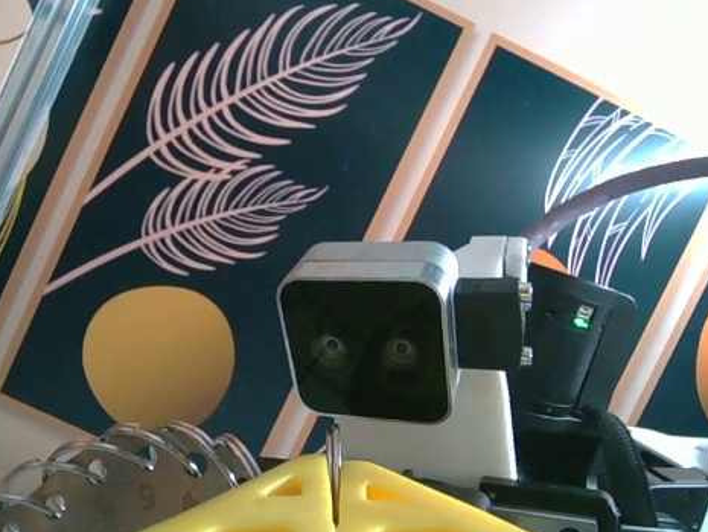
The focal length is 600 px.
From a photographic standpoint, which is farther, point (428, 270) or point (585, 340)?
point (585, 340)

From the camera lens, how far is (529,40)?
0.698 metres

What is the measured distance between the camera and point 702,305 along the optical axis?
2.409ft

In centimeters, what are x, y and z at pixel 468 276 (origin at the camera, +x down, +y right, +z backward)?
(0.3, 2.9, -15.5)

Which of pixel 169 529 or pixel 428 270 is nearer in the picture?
pixel 169 529

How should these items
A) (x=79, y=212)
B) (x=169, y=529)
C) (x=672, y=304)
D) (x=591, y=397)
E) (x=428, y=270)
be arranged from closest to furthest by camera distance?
(x=169, y=529)
(x=428, y=270)
(x=591, y=397)
(x=79, y=212)
(x=672, y=304)

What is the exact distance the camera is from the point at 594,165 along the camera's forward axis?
2.338ft

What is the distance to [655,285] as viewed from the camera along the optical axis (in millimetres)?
728

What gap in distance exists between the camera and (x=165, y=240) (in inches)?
26.92

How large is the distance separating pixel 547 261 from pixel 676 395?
9.06 inches

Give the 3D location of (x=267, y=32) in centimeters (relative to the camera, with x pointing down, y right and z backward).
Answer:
(-26.3, -9.8, -67.7)

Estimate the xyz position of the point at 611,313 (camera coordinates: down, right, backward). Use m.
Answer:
(0.018, 0.097, -0.232)

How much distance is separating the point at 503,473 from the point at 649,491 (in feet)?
0.378

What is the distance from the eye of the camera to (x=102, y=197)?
67.5 centimetres

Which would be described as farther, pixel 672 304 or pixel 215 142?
pixel 672 304

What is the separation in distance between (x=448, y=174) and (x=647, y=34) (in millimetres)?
280

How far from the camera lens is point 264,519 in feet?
0.235

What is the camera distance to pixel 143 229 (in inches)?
26.81

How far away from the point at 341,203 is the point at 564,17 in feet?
1.085

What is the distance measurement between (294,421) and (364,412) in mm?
572

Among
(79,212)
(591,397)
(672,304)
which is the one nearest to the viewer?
(591,397)

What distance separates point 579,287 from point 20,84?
64.2 centimetres

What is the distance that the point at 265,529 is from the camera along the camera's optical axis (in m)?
0.071
